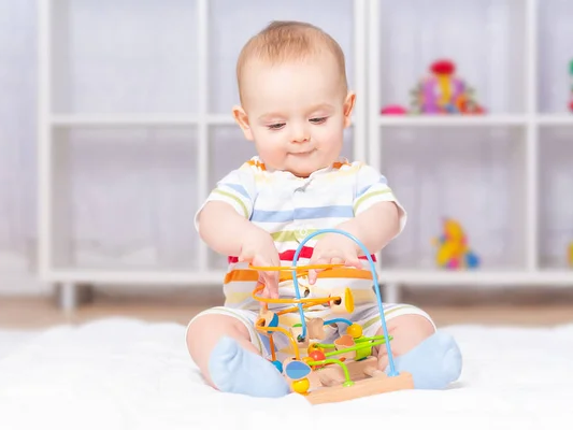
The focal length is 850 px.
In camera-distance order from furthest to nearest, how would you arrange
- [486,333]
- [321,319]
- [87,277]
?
[87,277] → [486,333] → [321,319]

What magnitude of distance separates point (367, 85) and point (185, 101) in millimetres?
611

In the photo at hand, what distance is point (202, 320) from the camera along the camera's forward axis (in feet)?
3.41

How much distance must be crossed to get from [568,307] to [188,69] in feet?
4.23

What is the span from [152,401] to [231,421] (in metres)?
0.14

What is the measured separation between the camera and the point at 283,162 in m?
1.14

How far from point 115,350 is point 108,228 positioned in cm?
137

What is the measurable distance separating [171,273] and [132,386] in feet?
4.04

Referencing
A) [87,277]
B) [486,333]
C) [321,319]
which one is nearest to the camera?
[321,319]

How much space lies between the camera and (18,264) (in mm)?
2512

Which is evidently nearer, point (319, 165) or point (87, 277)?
point (319, 165)

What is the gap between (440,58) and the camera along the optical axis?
254 centimetres

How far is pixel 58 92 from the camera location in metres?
2.29

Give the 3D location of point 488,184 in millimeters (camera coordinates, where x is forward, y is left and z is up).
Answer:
(2546, -606, 92)

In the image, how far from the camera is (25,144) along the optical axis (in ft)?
8.22

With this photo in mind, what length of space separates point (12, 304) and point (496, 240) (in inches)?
55.2

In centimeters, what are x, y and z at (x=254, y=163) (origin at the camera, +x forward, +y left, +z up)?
(121, 5, 7)

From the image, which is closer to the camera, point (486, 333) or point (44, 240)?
point (486, 333)

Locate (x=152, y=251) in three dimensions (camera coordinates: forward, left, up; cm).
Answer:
(256, 41, -11)

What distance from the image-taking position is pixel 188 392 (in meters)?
0.95

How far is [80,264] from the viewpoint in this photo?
2.54 meters

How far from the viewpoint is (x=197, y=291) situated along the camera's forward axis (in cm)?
253
